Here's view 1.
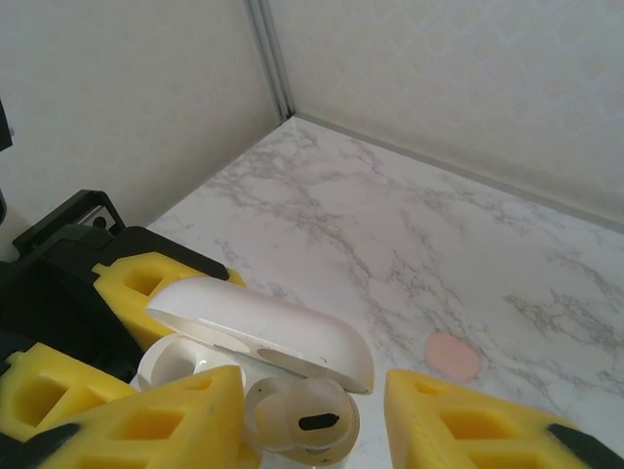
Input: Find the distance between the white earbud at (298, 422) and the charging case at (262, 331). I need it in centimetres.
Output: approx 2.1 cm
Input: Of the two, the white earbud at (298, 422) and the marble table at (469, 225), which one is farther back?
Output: That would be the marble table.
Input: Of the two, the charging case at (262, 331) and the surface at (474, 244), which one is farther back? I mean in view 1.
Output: The surface at (474, 244), I'd say.
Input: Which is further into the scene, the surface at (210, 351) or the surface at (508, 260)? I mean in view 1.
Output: The surface at (508, 260) is further.
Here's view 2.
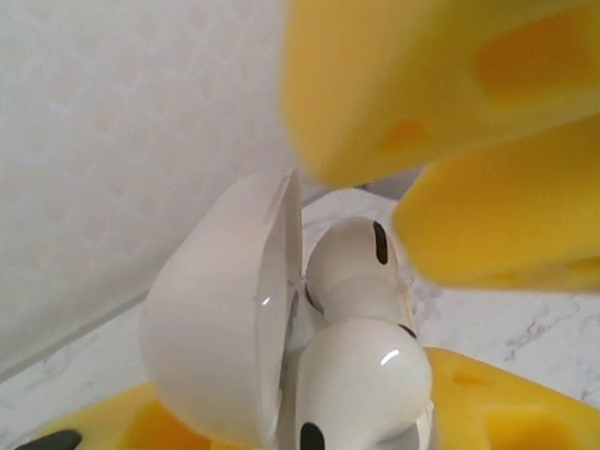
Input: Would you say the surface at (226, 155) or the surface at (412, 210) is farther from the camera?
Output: The surface at (226, 155) is further away.
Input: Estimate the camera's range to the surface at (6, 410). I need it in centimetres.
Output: Approximately 48.2 cm.
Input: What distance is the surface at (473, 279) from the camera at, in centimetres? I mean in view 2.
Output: Roughly 8.4 cm.
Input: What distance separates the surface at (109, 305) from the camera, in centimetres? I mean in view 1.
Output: Approximately 11.6 cm.
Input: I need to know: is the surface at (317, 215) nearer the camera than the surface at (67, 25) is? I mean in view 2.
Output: no
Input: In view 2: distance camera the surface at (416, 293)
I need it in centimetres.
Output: The camera is 58.2 cm from the surface at (416, 293).
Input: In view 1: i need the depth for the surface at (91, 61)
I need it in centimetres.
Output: I'd estimate 57.5 cm.
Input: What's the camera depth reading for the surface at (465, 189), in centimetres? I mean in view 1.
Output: Its depth is about 59.8 cm.
